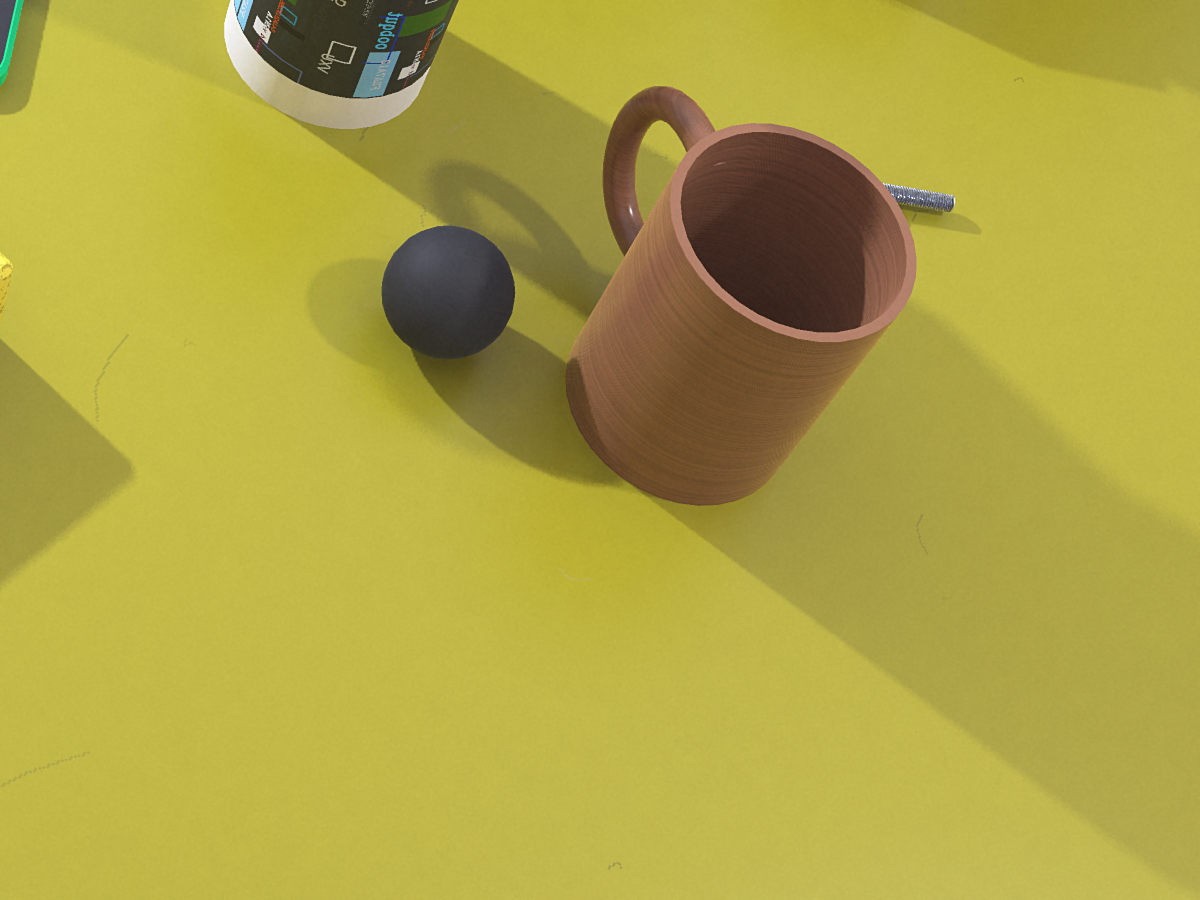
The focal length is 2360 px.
<question>How far does the ball @ 448,292 sit from the mug @ 700,353? Round it. Reply in plain English.</question>
<answer>I'd say 8 cm.</answer>
<question>What's the range from the camera to the ball @ 448,292? Round it. Reply in plain English.</question>
<answer>It's roughly 66 cm from the lens.</answer>
<question>How much extra distance from the camera does the point at 947,204 have compared with the mug @ 700,353? Round it. Reply in plain English.</question>
<answer>Something like 15 cm.</answer>
<question>What's farther from the viewpoint: the point at 4,594 or the point at 1080,70? Reply in plain English.</question>
<answer>My answer is the point at 1080,70.</answer>
<question>Estimate how far the point at 4,594 lies from the point at 220,186 in the physical scene. Round it. Reply in plain English.</question>
<answer>That's roughly 15 cm.</answer>
<question>How far away does the point at 364,405 sit from the point where this was shot? Round it. Reply in plain English.</question>
<answer>About 67 cm.</answer>
<question>What's the depth to the point at 329,64? Round it. Reply in plain English.</question>
<answer>I'd estimate 69 cm.</answer>
<question>Camera distance of the point at 220,186? Round it. Reply in plain English.</question>
<answer>The point at 220,186 sits about 69 cm away.</answer>
